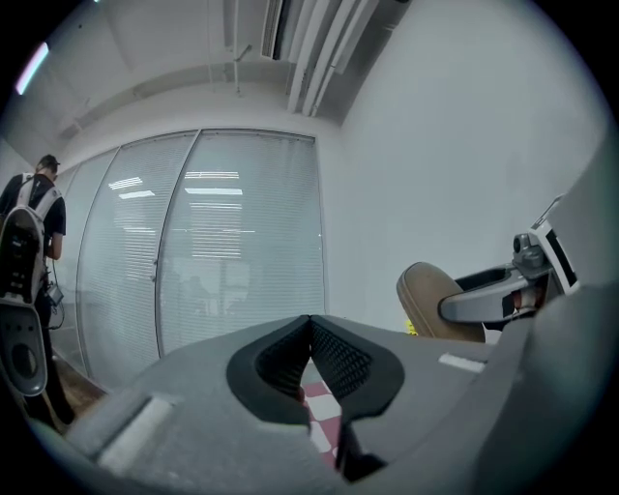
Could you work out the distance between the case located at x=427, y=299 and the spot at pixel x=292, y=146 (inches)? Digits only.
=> 55.0
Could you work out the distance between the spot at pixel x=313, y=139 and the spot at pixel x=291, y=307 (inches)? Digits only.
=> 56.8
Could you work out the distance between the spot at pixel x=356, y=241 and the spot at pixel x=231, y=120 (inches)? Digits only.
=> 62.2
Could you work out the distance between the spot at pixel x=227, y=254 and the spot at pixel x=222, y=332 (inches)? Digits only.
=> 17.9
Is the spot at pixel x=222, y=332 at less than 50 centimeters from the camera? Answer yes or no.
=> No
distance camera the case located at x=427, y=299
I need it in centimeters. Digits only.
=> 13.4
